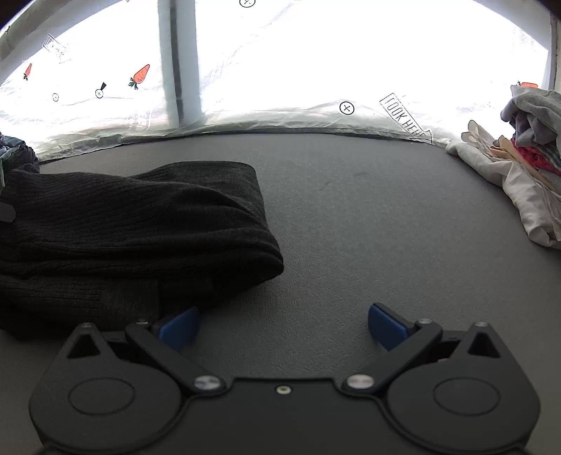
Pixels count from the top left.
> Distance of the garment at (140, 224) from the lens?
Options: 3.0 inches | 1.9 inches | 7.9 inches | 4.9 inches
4.9 inches
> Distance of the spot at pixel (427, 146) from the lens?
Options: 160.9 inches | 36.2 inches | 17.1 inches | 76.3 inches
17.1 inches
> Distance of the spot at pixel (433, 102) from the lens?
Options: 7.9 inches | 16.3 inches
16.3 inches
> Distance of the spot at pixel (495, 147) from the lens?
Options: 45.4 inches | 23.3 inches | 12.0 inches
12.0 inches
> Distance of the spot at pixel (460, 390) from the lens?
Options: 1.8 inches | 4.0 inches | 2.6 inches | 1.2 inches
1.8 inches
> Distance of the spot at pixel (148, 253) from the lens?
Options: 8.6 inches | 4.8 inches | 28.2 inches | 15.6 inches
4.8 inches
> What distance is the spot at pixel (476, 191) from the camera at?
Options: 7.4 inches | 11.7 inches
11.7 inches
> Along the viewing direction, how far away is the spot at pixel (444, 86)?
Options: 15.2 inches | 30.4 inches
15.2 inches
